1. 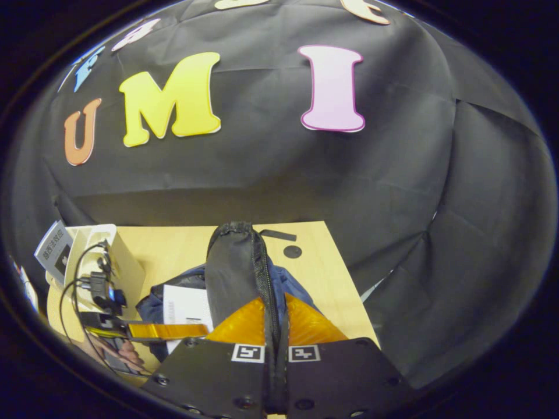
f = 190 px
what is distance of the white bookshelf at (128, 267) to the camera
Approx. 0.376 meters.
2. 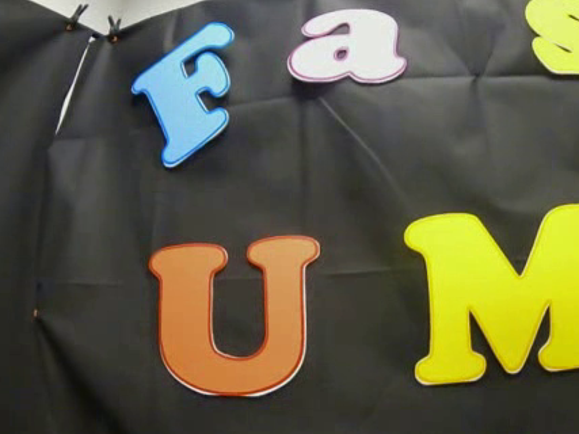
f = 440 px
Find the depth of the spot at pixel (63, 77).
Approx. 0.971 meters.
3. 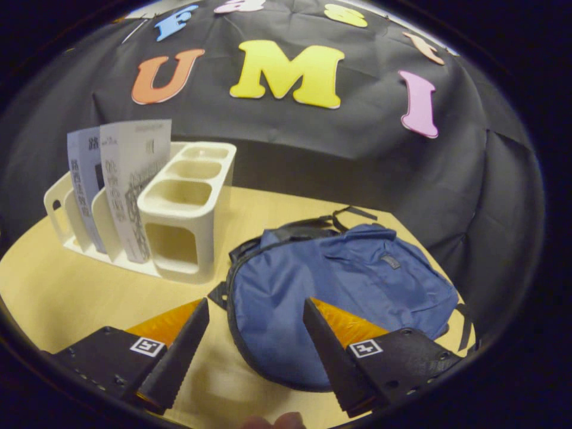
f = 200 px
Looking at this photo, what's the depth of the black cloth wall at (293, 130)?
Approx. 0.603 meters.
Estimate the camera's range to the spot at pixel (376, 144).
Approx. 0.599 meters.
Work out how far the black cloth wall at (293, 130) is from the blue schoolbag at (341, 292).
Approx. 0.557 meters.
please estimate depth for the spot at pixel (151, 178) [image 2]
Approx. 0.827 meters.
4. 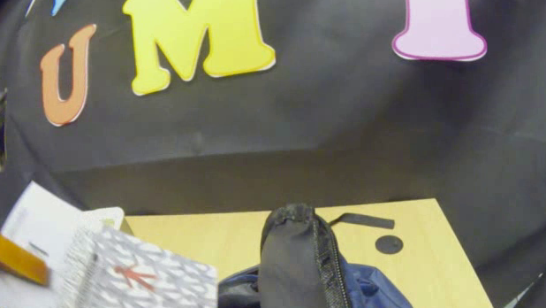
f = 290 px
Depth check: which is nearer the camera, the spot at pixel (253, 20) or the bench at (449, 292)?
The bench at (449, 292).
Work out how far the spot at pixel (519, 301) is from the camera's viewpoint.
Approx. 0.557 meters.
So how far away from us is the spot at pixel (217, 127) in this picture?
Approx. 0.629 meters.
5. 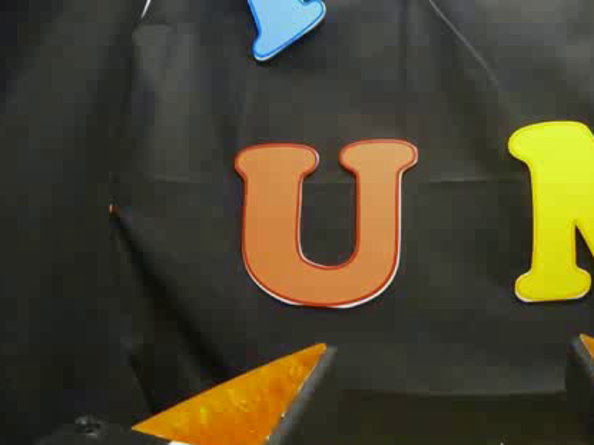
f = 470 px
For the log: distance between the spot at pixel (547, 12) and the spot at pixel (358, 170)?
Approx. 0.410 meters.
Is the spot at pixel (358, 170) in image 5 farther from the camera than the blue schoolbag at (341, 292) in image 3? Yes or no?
Yes.
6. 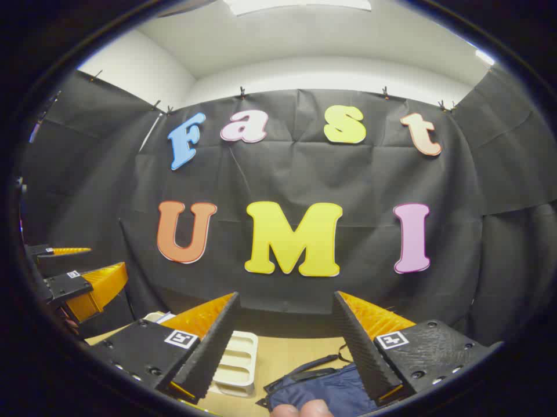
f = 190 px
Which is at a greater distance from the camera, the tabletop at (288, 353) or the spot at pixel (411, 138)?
The spot at pixel (411, 138).
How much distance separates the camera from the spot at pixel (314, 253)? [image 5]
Approx. 0.708 meters.
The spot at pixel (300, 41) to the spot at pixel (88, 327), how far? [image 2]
Approx. 0.768 meters.
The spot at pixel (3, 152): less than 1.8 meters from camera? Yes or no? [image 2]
Yes.
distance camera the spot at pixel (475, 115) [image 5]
Approx. 0.591 meters.
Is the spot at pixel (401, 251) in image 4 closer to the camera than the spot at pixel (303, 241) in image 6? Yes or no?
Yes.
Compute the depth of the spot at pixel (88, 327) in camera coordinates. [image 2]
Approx. 0.744 meters.
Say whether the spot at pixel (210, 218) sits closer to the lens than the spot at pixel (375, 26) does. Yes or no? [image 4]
No.
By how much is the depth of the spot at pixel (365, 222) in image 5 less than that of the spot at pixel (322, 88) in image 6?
0.204 meters.
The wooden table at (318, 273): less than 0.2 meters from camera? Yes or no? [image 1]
No.
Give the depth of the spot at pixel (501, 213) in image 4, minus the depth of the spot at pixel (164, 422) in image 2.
-0.159 meters.
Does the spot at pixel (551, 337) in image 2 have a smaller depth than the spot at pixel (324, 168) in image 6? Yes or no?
Yes.
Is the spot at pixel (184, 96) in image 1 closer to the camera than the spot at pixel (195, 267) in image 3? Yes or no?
No.
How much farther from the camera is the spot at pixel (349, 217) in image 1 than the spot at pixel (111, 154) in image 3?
0.475 meters.
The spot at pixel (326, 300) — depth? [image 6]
Approx. 0.609 meters.
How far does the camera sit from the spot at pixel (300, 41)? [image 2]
Approx. 0.839 meters.
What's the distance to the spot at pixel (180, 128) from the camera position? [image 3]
Approx. 0.597 meters.
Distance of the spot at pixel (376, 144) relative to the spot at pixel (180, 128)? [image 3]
Approx. 0.704 meters.
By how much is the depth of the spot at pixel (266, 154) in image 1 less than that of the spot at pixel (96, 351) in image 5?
0.296 meters.
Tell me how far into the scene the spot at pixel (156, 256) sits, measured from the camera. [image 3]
Approx. 0.259 meters.
